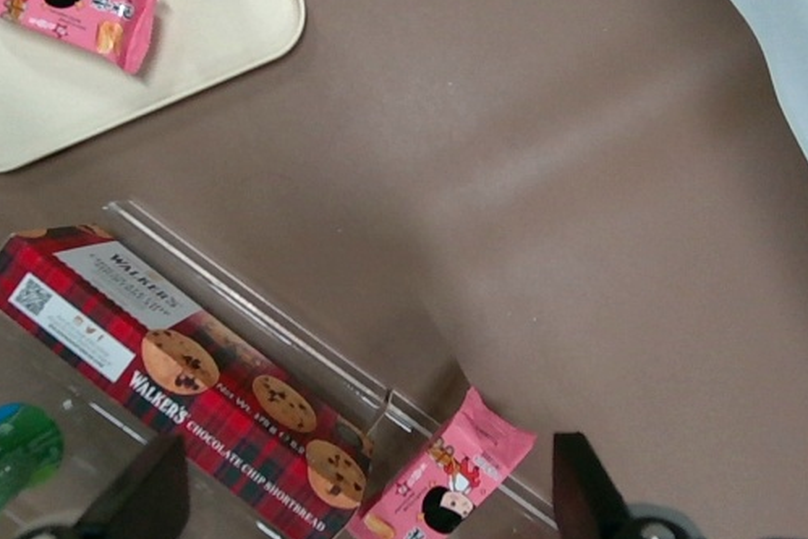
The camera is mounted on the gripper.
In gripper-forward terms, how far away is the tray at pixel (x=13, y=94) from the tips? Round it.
0.30 m
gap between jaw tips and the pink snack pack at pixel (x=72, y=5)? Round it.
0.38 m
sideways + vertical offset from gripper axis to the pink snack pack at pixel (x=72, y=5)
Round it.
left 0.21 m, up 0.16 m
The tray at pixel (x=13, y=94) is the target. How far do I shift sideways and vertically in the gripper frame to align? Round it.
left 0.28 m, up 0.11 m
